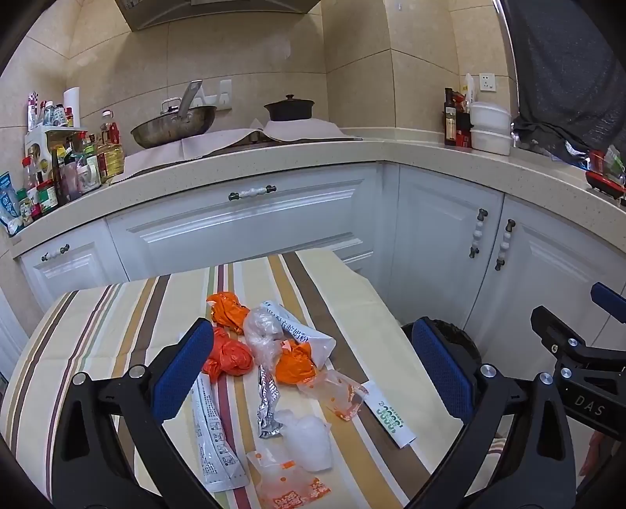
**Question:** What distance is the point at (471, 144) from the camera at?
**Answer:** 745 mm.

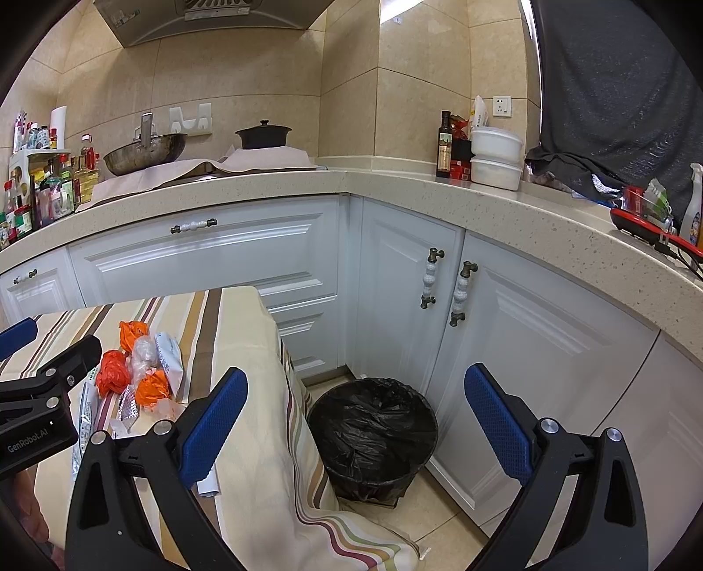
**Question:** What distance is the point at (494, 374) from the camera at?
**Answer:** 399 mm.

